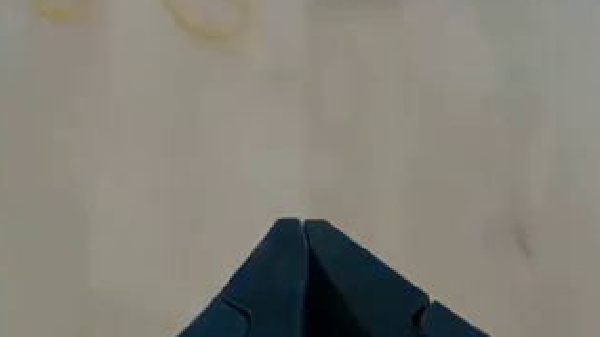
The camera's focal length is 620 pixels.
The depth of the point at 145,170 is 27.1 centimeters.
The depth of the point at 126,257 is 26.0 centimeters.
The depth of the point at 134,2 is 29.5 centimeters.
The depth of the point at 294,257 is 8.9 centimeters.
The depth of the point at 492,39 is 29.7 centimeters.
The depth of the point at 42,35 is 28.8 centimeters.
